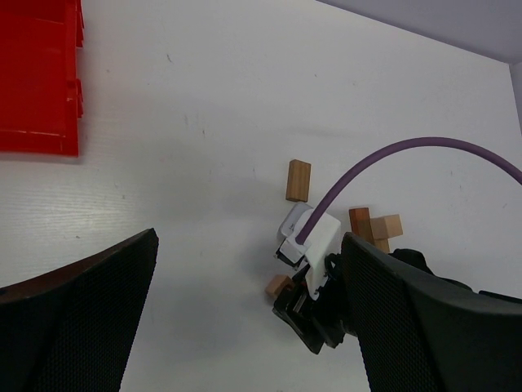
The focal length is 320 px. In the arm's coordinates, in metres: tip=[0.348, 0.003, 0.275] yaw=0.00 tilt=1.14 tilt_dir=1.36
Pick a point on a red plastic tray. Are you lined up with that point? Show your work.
Red plastic tray: pixel (41, 32)
Where the gripper would land if lowered vertically: (166, 253)
Offset right in the image ≈ -0.162 m
Offset up in the image ≈ 0.249 m
Image right, in the arm's axes = (cos(yaw), sin(yaw)) = (cos(0.00), sin(0.00)) = (1.000, 0.000)
Image up, in the arm's axes = (-sin(yaw), cos(yaw)) = (0.000, 1.000)
Move = offset right × image right + offset up × image up = -0.162 × (1.000, 0.000) + 0.249 × (0.000, 1.000) = (-0.162, 0.249) m
Target = tip + move = (0.348, 0.003) + (-0.162, 0.249) = (0.186, 0.252) m
Distance to move = √((-0.162)² + 0.249²) = 0.297 m
Lined up (within 0.02 m)? 0.297 ≥ 0.02, so no
